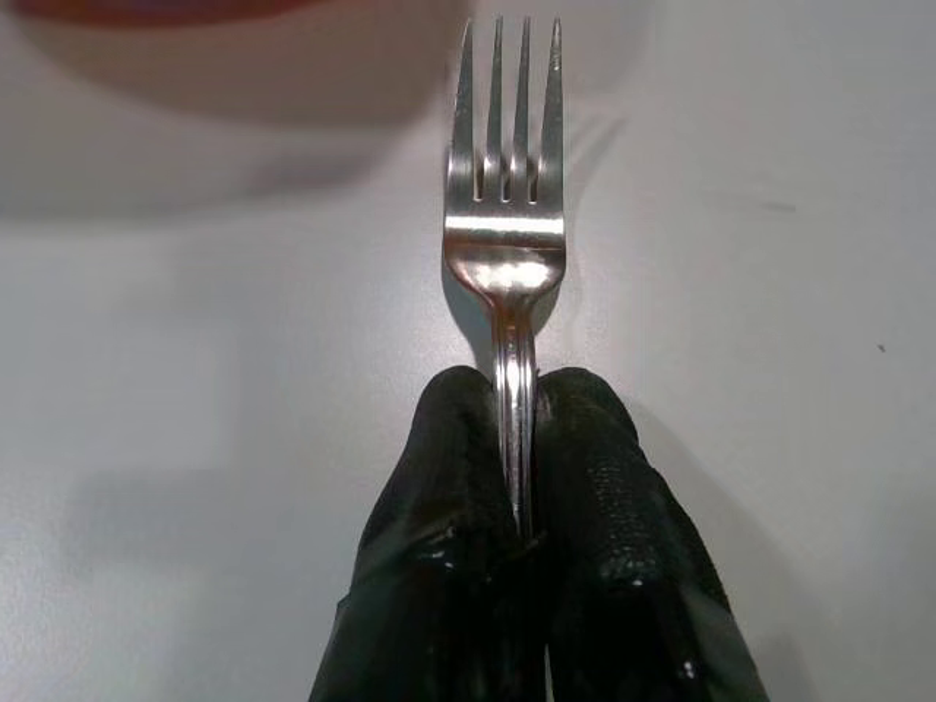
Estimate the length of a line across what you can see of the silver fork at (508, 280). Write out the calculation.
Actual size ≈ 1.9 cm
Opposite edges: (458, 280), (560, 280)
Size in pixels = 560 - 458 = 102 px
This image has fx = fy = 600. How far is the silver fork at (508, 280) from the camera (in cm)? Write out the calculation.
Depth = focal length * actual size / size in pixels = 600 * 1.9 / 102 = 11.2 cm
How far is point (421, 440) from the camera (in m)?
0.076
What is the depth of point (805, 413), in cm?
11.0
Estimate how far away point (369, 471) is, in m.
0.107
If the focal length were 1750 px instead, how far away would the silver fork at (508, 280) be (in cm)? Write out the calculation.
Depth = focal length * actual size / size in pixels = 1750 * 1.9 / 102 = 32.6 cm
